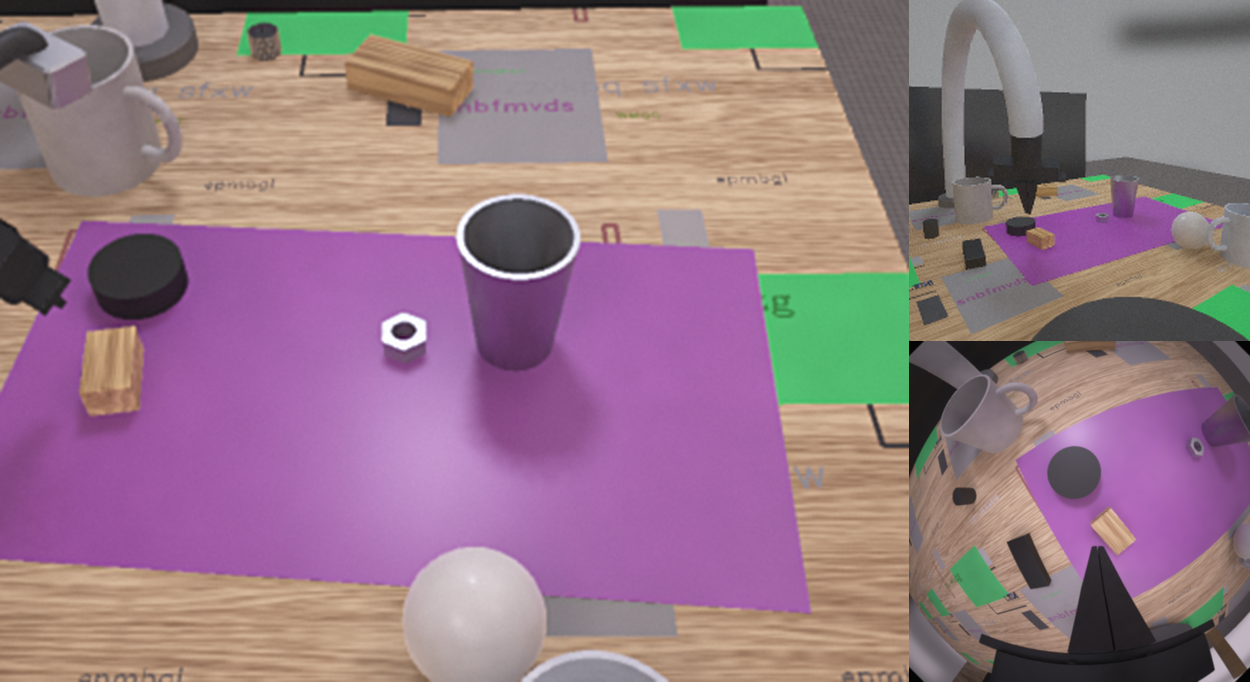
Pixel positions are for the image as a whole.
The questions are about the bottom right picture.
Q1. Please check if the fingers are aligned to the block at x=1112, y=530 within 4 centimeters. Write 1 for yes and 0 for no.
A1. 1

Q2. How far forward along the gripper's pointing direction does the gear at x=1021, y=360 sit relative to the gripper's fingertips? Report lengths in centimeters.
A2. 18.0 centimeters.

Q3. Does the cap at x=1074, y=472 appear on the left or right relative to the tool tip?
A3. Left.

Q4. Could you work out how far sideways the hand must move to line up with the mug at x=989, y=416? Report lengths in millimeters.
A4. Left 108 millimeters.

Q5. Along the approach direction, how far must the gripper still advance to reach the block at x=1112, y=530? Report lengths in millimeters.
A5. 36 millimeters.

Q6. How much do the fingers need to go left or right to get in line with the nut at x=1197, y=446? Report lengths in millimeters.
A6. Right 160 millimeters.

